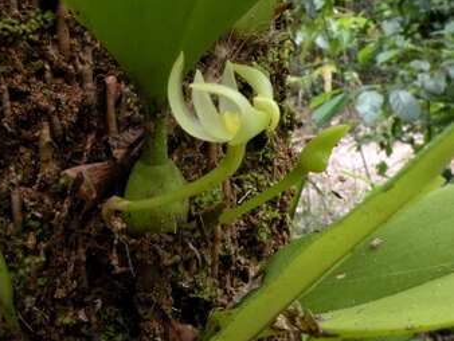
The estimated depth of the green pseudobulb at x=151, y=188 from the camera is 270mm.
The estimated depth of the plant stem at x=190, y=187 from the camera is 259mm.
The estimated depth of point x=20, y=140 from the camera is 294mm.
